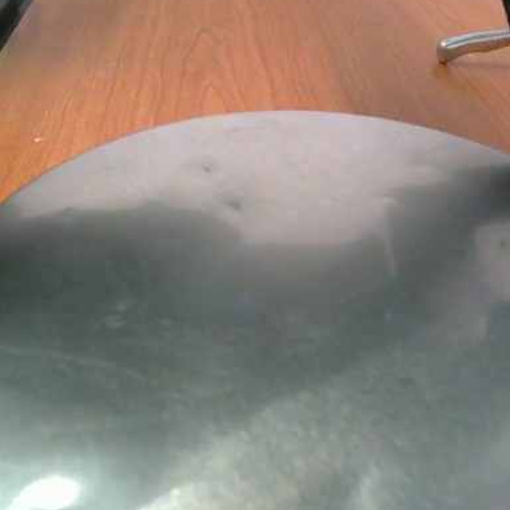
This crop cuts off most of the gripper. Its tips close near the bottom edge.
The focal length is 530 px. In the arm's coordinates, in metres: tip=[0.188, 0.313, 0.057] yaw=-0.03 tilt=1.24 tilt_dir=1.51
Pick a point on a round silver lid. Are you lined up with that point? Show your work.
Round silver lid: at (273, 369)
Spot straight below the gripper: (325, 487)
Offset right in the picture ≈ -0.010 m
Offset up in the picture ≈ -0.015 m, after correcting for the viewing angle (in raw pixels, the point is above the landing spot)
Picture right, in the arm's axes = (cos(yaw), sin(yaw)) = (cos(-0.03), sin(-0.03)) = (1.000, -0.030)
Picture up, in the arm's axes = (-sin(yaw), cos(yaw)) = (0.030, 1.000)
Move = offset right × picture right + offset up × picture up = -0.010 × (1.000, -0.030) + (-0.015) × (0.030, 1.000) = (-0.010, -0.015) m
New position = tip + move = (0.188, 0.313) + (-0.010, -0.015) = (0.178, 0.298) m
Length of the move = √((-0.010)² + (-0.015)²) = 0.018 m
Lined up (within 0.02 m)? 0.018 < 0.02, so yes
